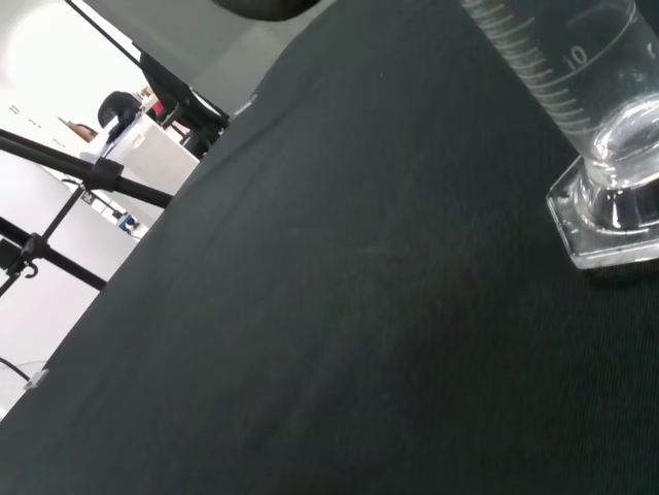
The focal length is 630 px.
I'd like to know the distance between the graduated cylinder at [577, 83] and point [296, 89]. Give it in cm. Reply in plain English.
Roughly 51.2 cm.
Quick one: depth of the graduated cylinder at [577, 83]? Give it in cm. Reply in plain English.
About 14.3 cm.
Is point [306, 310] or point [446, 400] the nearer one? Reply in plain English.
It looks like point [446, 400] is nearer.
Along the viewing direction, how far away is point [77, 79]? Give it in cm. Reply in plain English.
The camera is 703.3 cm from point [77, 79].
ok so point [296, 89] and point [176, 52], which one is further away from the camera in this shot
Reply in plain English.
Point [176, 52], by depth.
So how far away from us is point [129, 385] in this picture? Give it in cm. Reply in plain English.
It's about 37.3 cm away.
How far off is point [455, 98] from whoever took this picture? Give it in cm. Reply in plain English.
I'd say 30.0 cm.
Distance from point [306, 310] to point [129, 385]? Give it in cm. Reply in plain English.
They're about 16.4 cm apart.
